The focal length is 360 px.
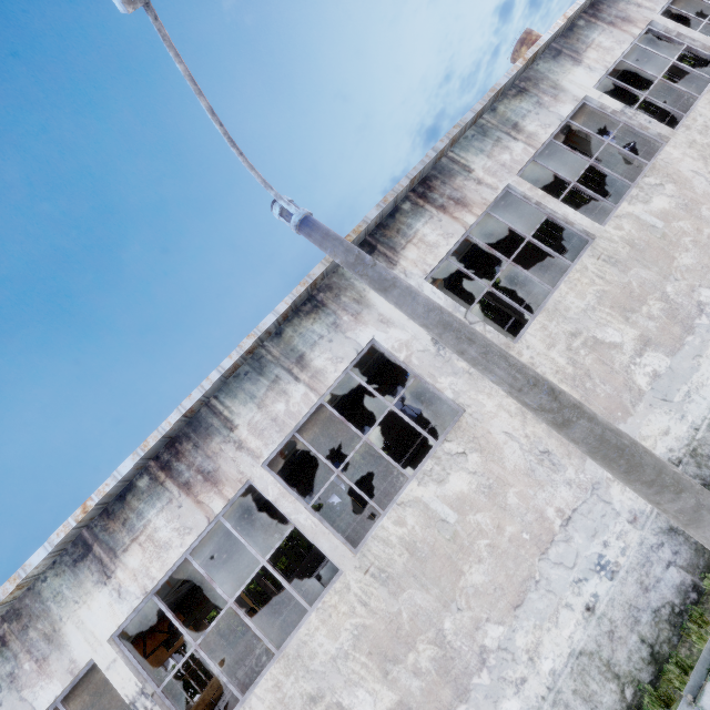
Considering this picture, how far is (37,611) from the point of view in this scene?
22.3ft

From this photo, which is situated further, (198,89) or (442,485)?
(442,485)

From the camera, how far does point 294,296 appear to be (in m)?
8.17

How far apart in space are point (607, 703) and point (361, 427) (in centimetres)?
1990

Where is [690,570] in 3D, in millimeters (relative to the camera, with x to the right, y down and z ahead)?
(6418, 4126, 6789)

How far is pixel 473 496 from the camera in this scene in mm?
7250

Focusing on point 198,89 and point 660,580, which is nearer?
point 198,89

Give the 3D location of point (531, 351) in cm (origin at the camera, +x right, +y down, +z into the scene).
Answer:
(405, -9, 812)

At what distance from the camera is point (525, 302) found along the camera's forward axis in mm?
27125

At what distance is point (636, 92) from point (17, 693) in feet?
67.5

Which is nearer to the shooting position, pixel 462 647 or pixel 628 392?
pixel 462 647

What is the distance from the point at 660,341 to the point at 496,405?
4.17 m

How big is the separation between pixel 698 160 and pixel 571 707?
13137 millimetres

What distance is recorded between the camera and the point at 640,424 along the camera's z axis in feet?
25.0

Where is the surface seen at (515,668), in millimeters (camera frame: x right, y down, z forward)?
(2889, 5649, 6398)

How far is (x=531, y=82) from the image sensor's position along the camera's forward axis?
1055 centimetres

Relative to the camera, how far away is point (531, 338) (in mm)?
8211

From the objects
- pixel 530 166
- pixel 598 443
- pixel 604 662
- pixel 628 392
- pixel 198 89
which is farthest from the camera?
pixel 530 166

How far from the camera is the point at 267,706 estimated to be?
20.7ft

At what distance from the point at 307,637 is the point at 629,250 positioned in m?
11.2

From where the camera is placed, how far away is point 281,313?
805 cm

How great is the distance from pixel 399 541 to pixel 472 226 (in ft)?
25.4

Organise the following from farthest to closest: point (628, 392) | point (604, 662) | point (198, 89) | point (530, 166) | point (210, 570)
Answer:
point (210, 570)
point (530, 166)
point (628, 392)
point (604, 662)
point (198, 89)
